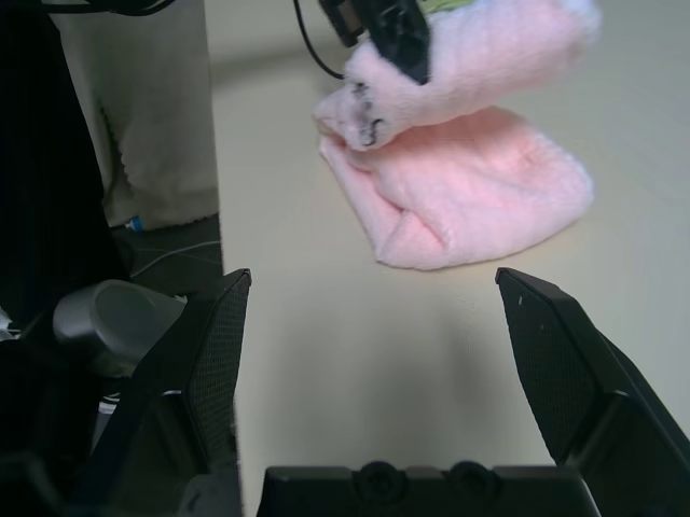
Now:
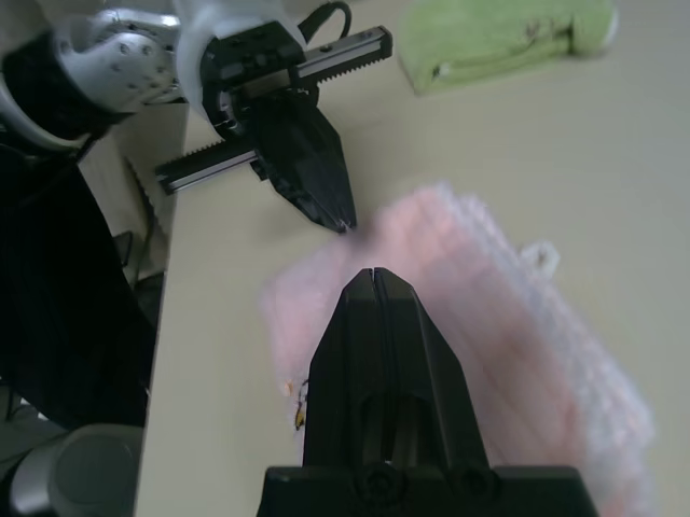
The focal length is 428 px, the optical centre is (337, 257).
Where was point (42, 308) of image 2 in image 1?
[28, 213]
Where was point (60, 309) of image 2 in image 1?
[44, 218]
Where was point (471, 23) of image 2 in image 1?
out of view
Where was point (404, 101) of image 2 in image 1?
hidden
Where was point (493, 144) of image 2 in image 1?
hidden
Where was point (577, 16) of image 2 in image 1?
out of view
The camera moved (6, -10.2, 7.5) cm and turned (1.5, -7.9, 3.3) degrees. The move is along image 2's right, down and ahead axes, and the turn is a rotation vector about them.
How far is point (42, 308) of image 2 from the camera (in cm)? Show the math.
Same point in image 1: (28, 213)
Lens distortion: small
With the camera's turn undone = (28, 213) rotated by (-1.5, 7.9, -3.3) degrees = (109, 242)
Parallax in x = 109 − 42 = 67 px
Pixels from centre = 109 − 337 = -228 px
Depth = (focal length × move right − pixels from centre × move ahead) ÷ parallax = (428 × 6 − (-228) × 7.5) ÷ 67 = (2568 − (-1710)) ÷ 67 = 4278 ÷ 67 = 63.9 cm
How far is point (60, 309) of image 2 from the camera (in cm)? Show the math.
Same point in image 1: (44, 218)
Lens distortion: small
With the camera's turn undone = (44, 218) rotated by (-1.5, 7.9, -3.3) degrees = (123, 246)
Parallax in x = 123 − 60 = 63 px
Pixels from centre = 123 − 337 = -214 px
Depth = (focal length × move right − pixels from centre × move ahead) ÷ parallax = (428 × 6 − (-214) × 7.5) ÷ 63 = (2568 − (-1605)) ÷ 63 = 4173 ÷ 63 = 66.2 cm
